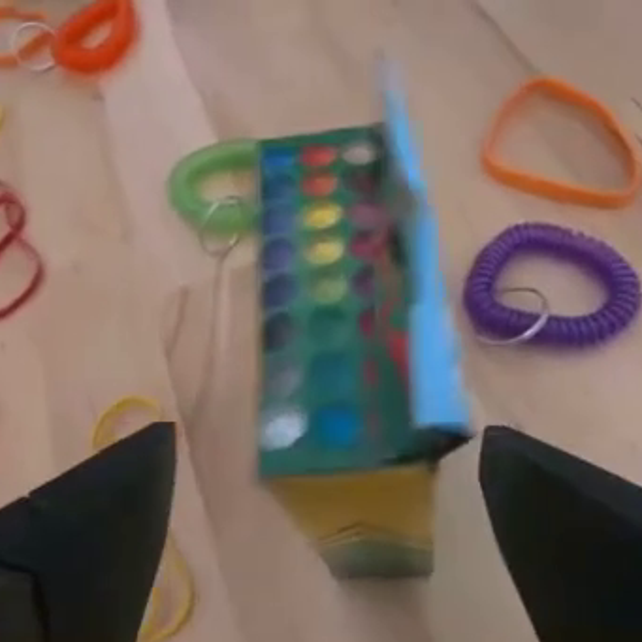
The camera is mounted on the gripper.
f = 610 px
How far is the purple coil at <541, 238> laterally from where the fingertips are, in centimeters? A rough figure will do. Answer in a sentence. Lining my fingers up with the purple coil at <541, 238> takes a sideways move of 8 centimeters to the right.
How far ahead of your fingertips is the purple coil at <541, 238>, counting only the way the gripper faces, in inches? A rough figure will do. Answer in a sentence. Only counting the approach direction, the purple coil at <541, 238> is forward of the fingertip plane by 4 inches.
